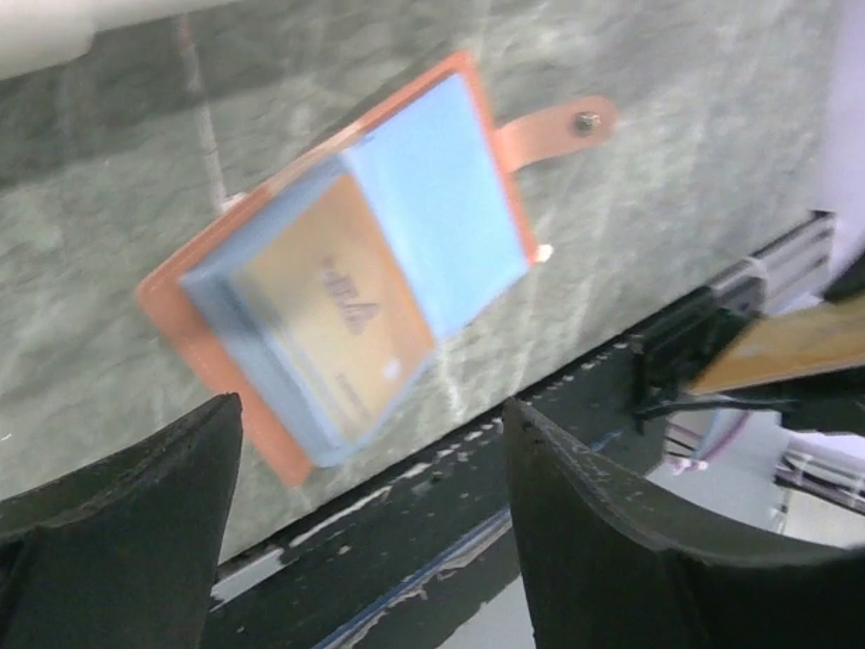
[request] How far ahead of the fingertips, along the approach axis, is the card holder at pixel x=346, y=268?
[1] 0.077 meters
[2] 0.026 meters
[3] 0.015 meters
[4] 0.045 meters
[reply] 1
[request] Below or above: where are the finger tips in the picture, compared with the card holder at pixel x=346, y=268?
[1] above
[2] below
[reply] 2
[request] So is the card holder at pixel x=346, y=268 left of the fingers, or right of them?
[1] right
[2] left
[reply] 2
